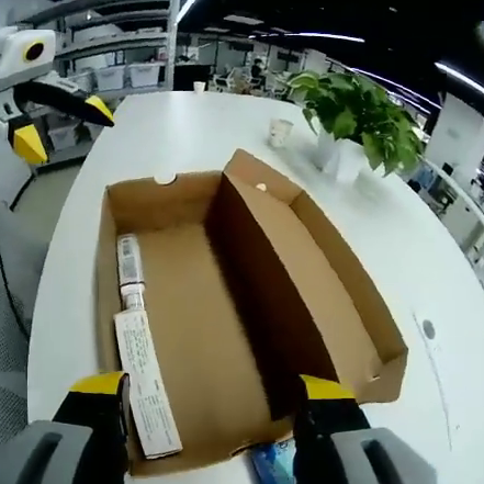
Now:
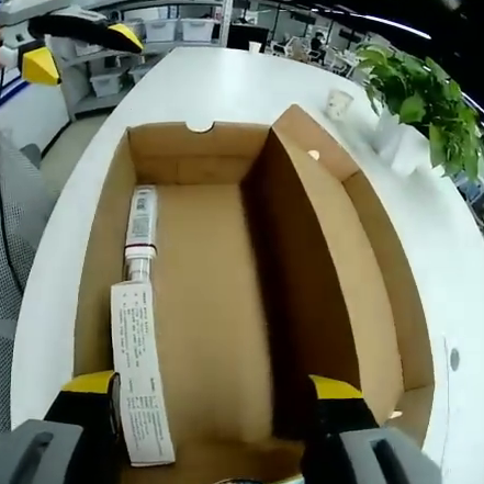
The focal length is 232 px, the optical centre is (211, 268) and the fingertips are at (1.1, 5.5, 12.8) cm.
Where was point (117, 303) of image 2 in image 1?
[121, 326]
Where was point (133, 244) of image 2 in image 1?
[126, 283]
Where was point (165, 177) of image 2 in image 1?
[140, 224]
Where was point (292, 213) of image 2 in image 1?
[249, 238]
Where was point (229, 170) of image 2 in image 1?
[193, 211]
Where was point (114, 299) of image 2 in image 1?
[118, 324]
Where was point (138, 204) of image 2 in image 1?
[124, 250]
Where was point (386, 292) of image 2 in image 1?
[346, 290]
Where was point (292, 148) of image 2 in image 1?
[242, 186]
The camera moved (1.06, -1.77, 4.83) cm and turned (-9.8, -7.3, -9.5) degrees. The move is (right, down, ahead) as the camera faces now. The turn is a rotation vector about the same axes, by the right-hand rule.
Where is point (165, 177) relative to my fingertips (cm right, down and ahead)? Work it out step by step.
In image 1: (140, 224)
Lens distortion: small
Corrected for the turn = (140, 224) rotated by (9.8, 7.3, 9.5) degrees = (180, 174)
Shift in x = 180 - 165 = 15 px
Pixels from centre = 180 - 211 = -31 px
Depth = (focal length * move right - pixels from centre * move ahead) / shift = (232 * 1.06 - (-31) * 4.83) / 15 = (245.92 - (-149.73)) / 15 = 395.65 / 15 = 26.4 cm
Right of the camera ~ -5.6 cm
Down from the camera ~ -11.2 cm
Offset = (right, down, depth) - fingertips = (-5.6, -11.2, 26.4) - (1.1, 5.5, 12.8) = (-6.7, -16.7, 13.6) cm
Would closing now pinch that exact spot? no
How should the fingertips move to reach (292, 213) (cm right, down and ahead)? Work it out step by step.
In image 1: (249, 238)
Lens distortion: small
Corrected for the turn = (249, 238) rotated by (9.8, 7.3, 9.5) degrees = (290, 205)
Shift in y = 205 - 213 = -8 px, too small to triangulate
Depth ~ 19.0 cm
Right of the camera ~ 7.1 cm
Down from the camera ~ -4.8 cm
Offset = (right, down, depth) - fingertips = (7.1, -4.8, 19.0) - (1.1, 5.5, 12.8) = (6.0, -10.3, 6.2) cm
Would closing now pinch that exact spot? no
